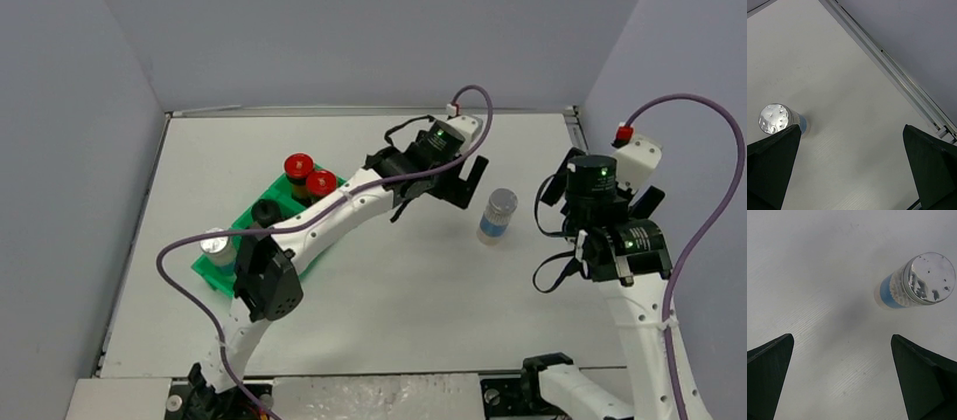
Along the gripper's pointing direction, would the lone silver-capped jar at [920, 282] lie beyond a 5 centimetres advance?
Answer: yes
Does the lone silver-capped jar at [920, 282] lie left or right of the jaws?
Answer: right
